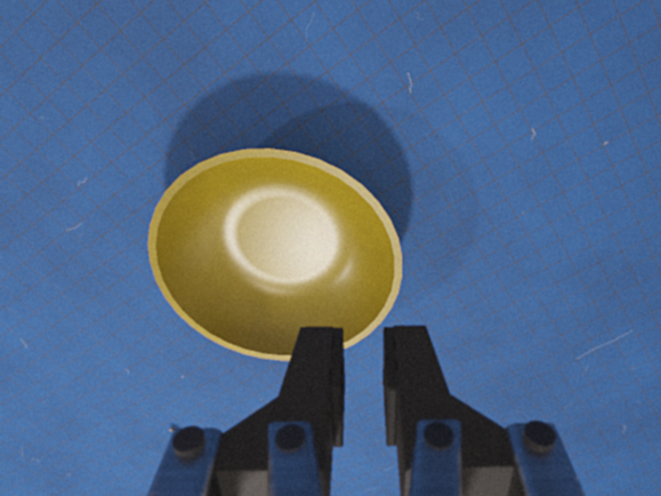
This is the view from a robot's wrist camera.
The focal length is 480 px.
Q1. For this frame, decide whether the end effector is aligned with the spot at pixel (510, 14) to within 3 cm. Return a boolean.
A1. false

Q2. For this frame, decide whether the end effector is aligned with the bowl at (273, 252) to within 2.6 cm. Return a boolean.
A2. false

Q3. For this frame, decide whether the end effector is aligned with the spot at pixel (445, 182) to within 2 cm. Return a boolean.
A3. false

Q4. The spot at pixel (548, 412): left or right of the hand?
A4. right

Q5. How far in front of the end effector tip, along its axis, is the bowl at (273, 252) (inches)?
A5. 4.3 in

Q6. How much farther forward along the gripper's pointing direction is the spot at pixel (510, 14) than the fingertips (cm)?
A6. 10.9 cm

